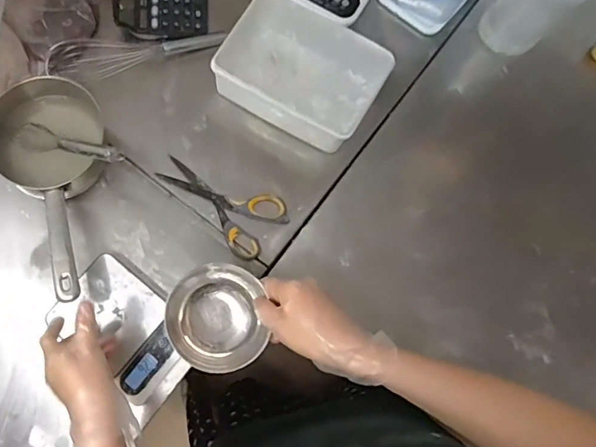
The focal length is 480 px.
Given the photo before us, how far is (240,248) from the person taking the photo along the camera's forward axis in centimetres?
67.1

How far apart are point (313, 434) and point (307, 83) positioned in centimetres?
51.9

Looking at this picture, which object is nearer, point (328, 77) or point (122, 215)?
point (122, 215)

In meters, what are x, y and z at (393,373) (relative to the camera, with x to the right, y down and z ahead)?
(0.080, 0.135, 0.453)

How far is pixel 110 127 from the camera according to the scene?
702 mm

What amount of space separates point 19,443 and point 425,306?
576mm

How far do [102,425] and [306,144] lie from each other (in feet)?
1.56

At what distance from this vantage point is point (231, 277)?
53.0 cm

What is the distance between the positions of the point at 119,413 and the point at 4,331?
276 millimetres

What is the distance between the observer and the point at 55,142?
1.977ft

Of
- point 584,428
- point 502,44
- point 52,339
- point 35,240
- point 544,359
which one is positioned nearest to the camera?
point 584,428

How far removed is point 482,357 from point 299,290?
1.115 feet

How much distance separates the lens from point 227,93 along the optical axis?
71.9cm

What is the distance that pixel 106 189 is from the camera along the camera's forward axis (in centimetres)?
65.8

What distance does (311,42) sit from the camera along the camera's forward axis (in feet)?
2.45

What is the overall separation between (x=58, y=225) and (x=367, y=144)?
453mm

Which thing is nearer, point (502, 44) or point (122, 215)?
point (122, 215)

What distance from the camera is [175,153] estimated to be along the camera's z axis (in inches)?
27.06

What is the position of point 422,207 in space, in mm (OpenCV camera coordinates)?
(169, -22, 739)

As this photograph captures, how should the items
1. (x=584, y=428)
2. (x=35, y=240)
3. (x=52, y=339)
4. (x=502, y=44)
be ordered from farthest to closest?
(x=502, y=44) → (x=35, y=240) → (x=52, y=339) → (x=584, y=428)

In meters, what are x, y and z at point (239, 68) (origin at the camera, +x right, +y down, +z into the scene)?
(-0.094, -0.235, 0.731)

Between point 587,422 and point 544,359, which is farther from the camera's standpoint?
point 544,359

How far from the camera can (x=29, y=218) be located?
64.3 centimetres
